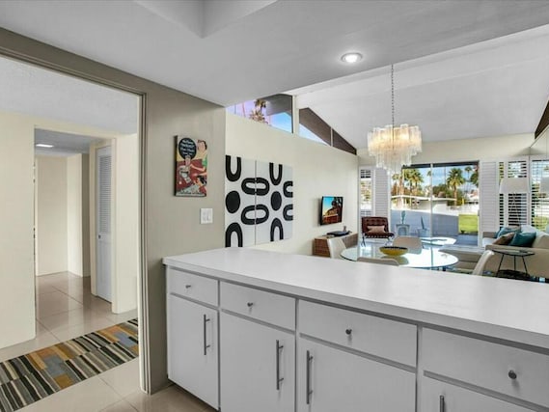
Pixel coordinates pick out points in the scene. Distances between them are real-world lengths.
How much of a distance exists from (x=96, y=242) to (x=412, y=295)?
4.30 m

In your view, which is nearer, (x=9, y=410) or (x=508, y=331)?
(x=508, y=331)

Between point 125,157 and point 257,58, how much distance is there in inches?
108

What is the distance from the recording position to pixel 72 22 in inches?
55.8

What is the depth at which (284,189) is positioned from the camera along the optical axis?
16.4 ft

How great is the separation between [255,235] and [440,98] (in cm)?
435

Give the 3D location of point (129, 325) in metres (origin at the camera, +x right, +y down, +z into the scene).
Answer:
(-1.60, 1.33, 3.39)

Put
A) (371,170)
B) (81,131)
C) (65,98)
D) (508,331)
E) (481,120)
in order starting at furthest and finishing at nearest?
(371,170)
(481,120)
(81,131)
(65,98)
(508,331)

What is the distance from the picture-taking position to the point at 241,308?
65.1 inches

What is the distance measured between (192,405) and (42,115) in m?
3.01

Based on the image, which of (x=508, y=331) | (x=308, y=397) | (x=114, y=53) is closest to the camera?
(x=508, y=331)

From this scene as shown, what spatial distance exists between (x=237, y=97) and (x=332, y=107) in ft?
14.6

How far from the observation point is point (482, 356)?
100cm

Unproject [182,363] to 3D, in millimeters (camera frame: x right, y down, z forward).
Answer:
(-606, 1041, 2023)

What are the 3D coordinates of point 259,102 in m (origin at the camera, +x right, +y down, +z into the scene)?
(-0.24, -1.61, 4.77)

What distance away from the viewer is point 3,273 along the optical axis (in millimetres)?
2877

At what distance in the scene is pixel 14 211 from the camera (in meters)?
2.95

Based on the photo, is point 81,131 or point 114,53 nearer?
point 114,53

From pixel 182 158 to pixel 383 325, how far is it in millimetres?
1776

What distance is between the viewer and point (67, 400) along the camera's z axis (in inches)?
82.5

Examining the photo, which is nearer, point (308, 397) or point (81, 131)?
point (308, 397)

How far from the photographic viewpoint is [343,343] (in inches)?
50.8

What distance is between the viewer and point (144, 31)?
1.49m
